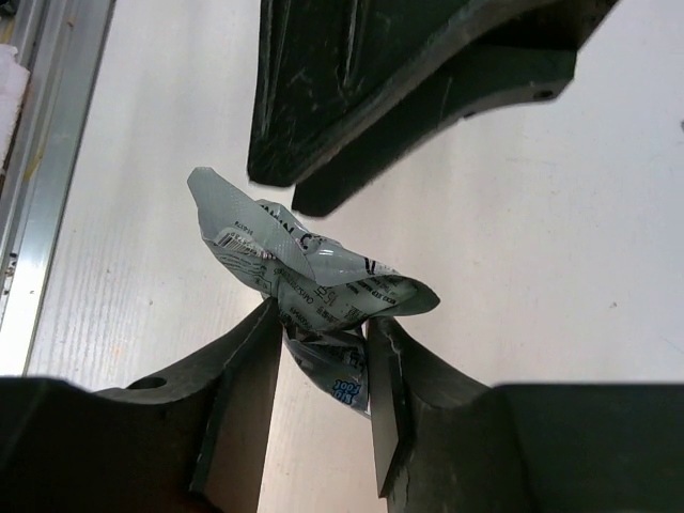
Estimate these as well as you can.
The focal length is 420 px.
The distance between the camera and point (x=379, y=30) comes out to 10.4 cm.
Point (x=27, y=329) lies at roughly 28.9 cm from the camera.
The camera sees point (x=257, y=136) at a depth of 11.4 cm.
The camera is separated from point (x=609, y=251) by 46.1 cm.
Point (x=118, y=183) is at a depth of 31.6 cm.
A string stretched from point (x=484, y=215) to point (x=27, y=329) would measure 39.4 cm.
